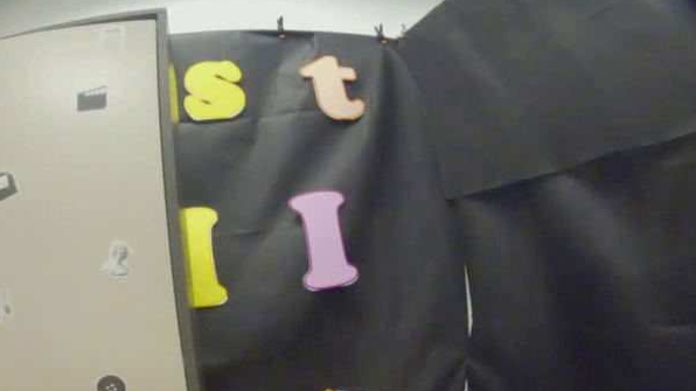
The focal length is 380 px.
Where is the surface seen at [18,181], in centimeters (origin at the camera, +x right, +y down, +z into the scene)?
(-39.5, -4.0, 33.0)

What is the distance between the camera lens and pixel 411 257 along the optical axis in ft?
3.716

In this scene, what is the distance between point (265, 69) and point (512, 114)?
31.06 inches

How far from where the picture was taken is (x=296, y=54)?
123.6cm

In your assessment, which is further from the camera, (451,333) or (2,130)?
(451,333)

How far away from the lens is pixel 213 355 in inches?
36.56

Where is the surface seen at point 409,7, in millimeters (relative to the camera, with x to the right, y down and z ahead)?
(353, -960, 1503)

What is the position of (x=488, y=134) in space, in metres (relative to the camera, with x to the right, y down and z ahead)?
(0.426, -0.210, 1.049)

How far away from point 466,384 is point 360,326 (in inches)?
18.85

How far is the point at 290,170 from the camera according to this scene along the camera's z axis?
1.113 meters

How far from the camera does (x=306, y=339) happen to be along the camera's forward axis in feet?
3.312

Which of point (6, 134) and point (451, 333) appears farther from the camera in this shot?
point (451, 333)

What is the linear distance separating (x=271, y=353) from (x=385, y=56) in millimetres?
1187

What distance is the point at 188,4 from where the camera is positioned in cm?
126.4

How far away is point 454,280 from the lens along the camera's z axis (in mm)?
1150

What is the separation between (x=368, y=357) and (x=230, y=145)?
84.4 cm

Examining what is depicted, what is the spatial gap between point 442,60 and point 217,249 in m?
0.997

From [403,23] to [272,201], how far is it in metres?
1.051

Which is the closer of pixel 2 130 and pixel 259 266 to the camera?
pixel 2 130

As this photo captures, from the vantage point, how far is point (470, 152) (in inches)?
44.09

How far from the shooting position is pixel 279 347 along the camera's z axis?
984mm
